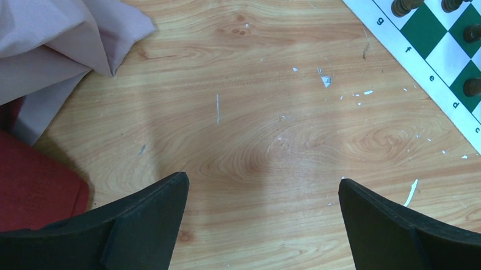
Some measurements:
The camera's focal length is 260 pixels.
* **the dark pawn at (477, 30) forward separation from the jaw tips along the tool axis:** 161 millimeters.
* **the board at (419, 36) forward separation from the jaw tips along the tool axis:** 154 millimeters.
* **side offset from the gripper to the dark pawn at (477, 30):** Right by 196 millimeters.
